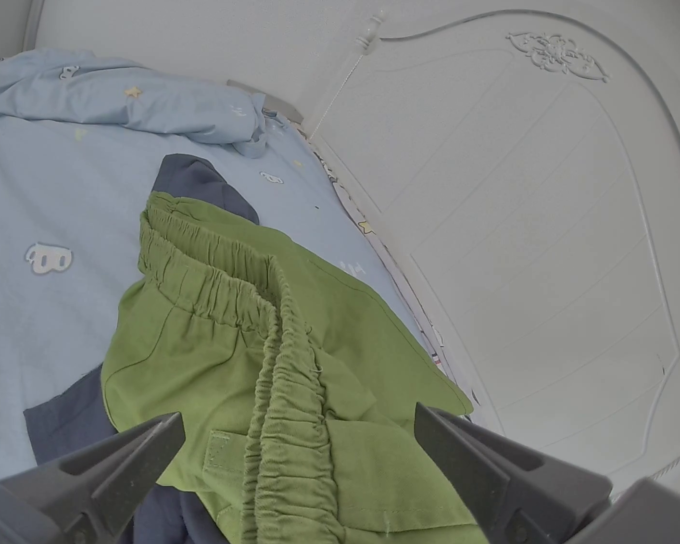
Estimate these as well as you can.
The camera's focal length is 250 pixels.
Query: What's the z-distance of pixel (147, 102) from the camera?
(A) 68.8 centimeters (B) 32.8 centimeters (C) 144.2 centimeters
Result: B
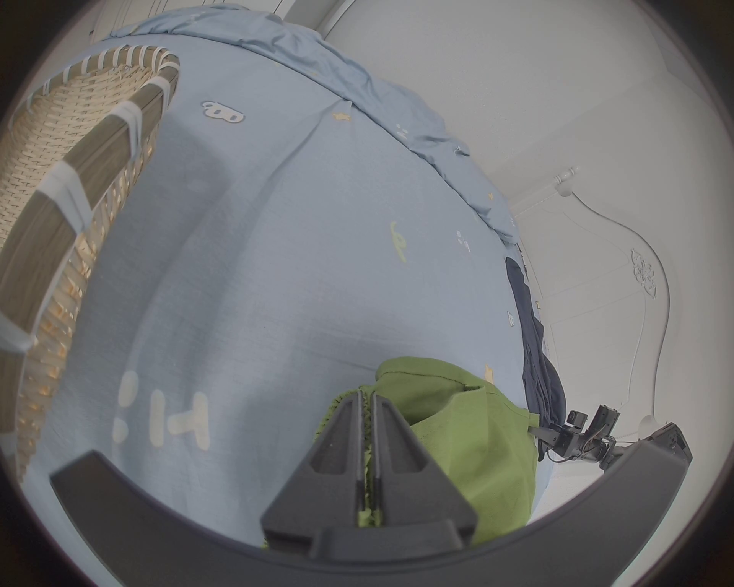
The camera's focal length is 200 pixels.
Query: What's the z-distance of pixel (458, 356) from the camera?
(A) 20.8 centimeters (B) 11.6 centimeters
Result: A
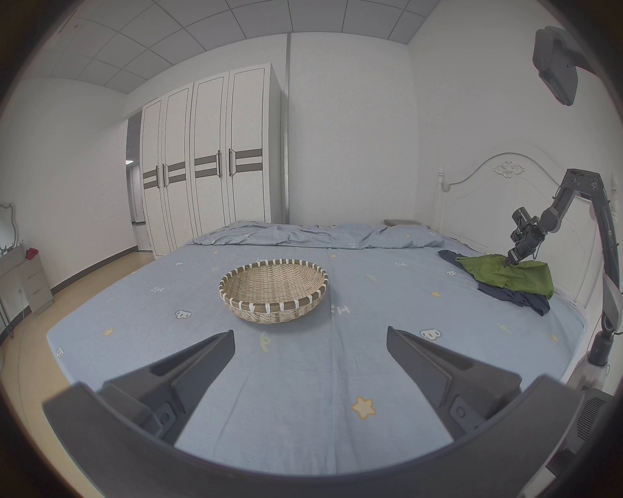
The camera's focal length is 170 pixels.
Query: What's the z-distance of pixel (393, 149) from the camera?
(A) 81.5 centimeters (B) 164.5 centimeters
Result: B
